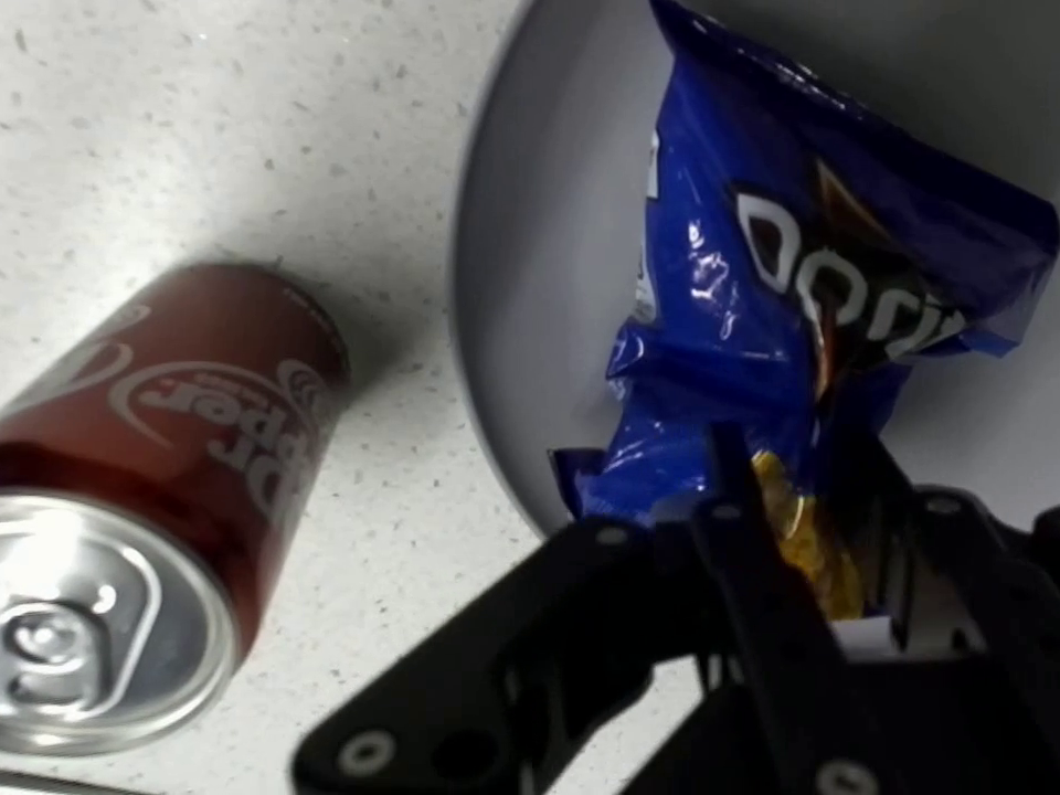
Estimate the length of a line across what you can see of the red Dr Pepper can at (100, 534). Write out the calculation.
Actual size ≈ 10.7 cm
Edges: (19, 751), (201, 266)
Size in pixels = sqrt((201 - 19)^2 + (751 - 266)^2) = 518 px
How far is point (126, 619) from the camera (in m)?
0.126
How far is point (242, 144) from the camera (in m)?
0.193
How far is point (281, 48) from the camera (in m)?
0.186
